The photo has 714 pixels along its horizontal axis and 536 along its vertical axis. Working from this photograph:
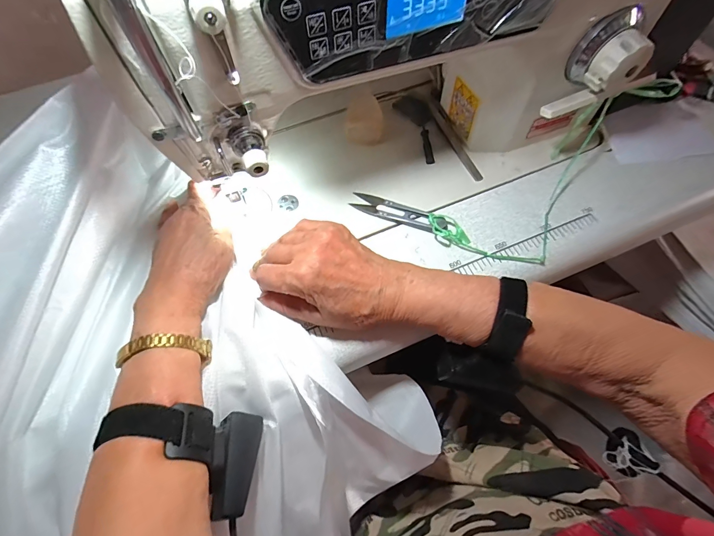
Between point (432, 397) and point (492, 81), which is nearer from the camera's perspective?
point (492, 81)

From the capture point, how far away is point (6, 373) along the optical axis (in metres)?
0.28

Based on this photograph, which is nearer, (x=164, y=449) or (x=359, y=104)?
(x=164, y=449)

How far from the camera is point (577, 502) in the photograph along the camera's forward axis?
34.4cm

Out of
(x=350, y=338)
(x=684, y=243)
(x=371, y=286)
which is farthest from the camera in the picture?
(x=684, y=243)

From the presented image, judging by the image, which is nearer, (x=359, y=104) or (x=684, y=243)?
(x=359, y=104)

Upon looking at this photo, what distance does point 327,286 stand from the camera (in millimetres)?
281

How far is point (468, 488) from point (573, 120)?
39.6 centimetres

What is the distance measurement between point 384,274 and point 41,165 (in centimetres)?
31.5

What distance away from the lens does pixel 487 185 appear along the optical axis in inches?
15.08

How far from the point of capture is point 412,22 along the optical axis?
238 millimetres

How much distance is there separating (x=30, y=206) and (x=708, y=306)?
0.76 meters

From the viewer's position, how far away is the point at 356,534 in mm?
385

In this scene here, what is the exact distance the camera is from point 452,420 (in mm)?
459

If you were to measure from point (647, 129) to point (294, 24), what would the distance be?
0.38 m

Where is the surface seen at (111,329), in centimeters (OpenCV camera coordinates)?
(-21.9, 5.5, 32.6)

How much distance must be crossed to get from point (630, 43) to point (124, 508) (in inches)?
18.09

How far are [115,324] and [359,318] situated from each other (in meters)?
0.22

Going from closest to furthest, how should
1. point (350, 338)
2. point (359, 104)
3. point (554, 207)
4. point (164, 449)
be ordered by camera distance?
point (164, 449) → point (350, 338) → point (554, 207) → point (359, 104)

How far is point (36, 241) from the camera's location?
0.31m

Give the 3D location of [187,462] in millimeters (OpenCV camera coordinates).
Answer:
(-104, 119, 223)

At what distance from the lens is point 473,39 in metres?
0.26

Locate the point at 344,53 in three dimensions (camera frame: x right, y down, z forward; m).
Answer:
(-0.008, -0.139, 0.236)
